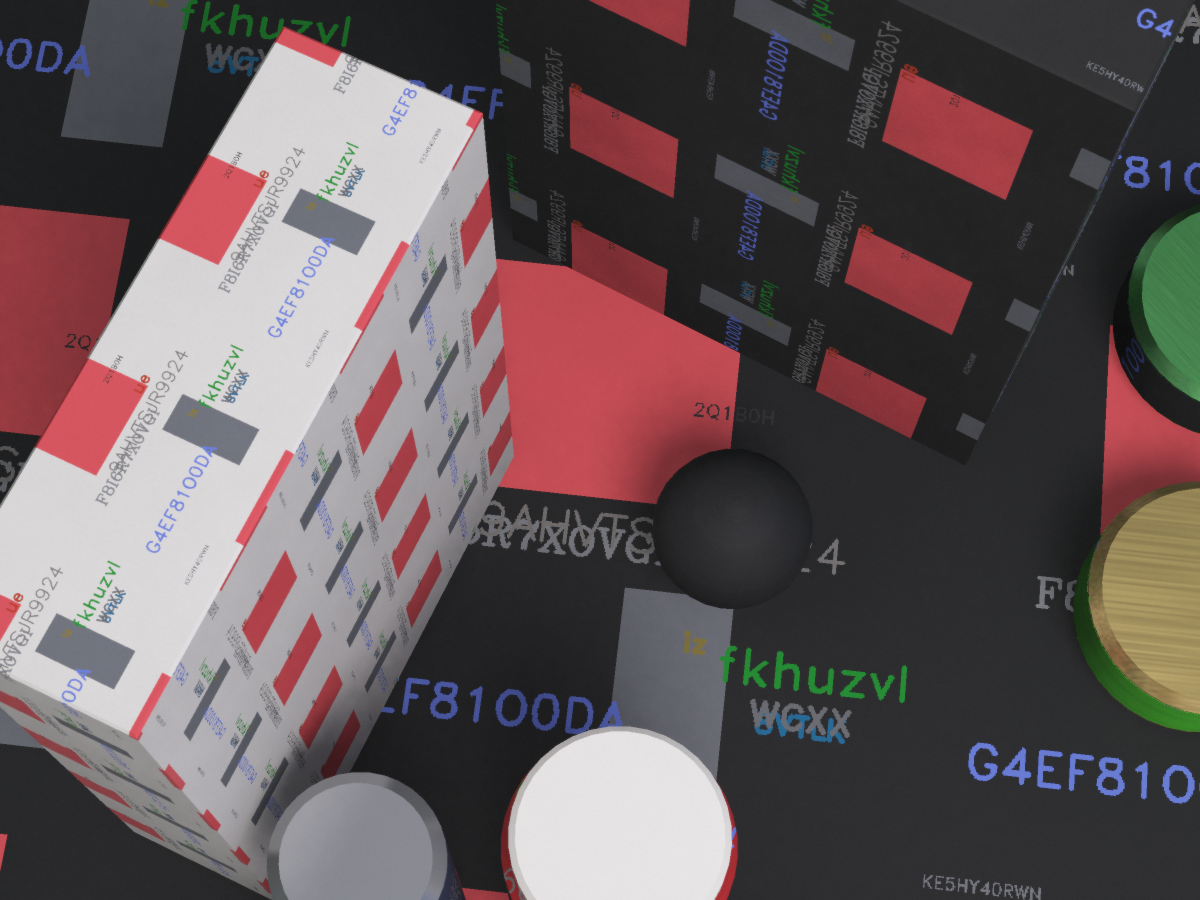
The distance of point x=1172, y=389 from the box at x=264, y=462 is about 39.8 cm.
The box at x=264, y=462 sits 56.9 cm from the camera.
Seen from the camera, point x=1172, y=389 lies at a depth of 84.1 cm.
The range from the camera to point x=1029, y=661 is 83.7 cm.
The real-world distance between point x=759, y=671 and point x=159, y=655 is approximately 32.6 cm.
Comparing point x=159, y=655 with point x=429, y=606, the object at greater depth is point x=429, y=606.
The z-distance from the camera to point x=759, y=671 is 83.5 cm.
